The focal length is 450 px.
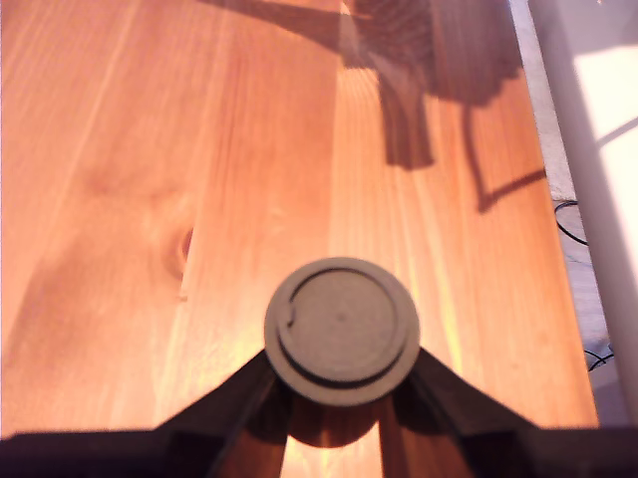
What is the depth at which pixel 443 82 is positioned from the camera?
204 mm

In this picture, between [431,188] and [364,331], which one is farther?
[431,188]

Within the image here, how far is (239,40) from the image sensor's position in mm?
204

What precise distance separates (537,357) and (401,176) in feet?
0.26

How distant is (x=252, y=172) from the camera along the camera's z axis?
0.563ft

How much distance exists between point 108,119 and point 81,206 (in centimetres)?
4.0

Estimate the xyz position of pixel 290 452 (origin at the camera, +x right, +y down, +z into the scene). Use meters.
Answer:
(-0.008, 0.060, 0.128)

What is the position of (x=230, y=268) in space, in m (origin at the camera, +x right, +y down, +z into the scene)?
(-0.029, 0.010, 0.152)

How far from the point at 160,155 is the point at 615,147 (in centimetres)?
17.7

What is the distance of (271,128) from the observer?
182 mm

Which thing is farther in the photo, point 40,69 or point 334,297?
point 40,69

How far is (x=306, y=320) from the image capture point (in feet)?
0.32

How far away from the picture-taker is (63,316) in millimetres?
140

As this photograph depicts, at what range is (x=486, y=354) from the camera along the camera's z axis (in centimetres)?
14.6

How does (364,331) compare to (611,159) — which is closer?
(364,331)

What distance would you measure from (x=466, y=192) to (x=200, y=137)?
105 millimetres

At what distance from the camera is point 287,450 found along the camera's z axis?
0.13 meters

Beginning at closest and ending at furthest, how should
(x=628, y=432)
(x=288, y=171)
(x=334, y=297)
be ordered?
(x=628, y=432), (x=334, y=297), (x=288, y=171)

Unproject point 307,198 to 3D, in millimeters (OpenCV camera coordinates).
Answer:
(-4, -15, 168)

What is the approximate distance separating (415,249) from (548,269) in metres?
0.05

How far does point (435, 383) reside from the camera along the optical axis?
94 millimetres

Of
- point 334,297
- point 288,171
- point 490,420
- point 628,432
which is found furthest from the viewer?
point 288,171

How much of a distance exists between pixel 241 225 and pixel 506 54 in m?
0.15
